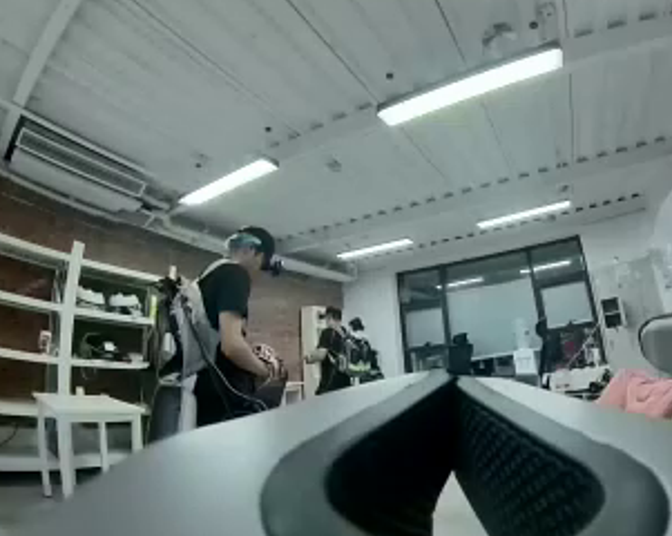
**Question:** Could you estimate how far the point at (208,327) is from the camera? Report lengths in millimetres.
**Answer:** The point at (208,327) sits about 1479 mm away.

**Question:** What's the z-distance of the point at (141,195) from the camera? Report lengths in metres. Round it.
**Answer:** Maybe 3.32 m.

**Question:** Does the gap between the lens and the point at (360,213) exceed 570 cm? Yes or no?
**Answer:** No.

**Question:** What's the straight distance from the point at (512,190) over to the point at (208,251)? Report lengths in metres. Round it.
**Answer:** About 3.92 m.

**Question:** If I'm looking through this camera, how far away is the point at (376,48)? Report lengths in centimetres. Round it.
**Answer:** That's 181 cm.

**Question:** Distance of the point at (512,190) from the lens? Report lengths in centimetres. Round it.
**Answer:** Depth: 349 cm.

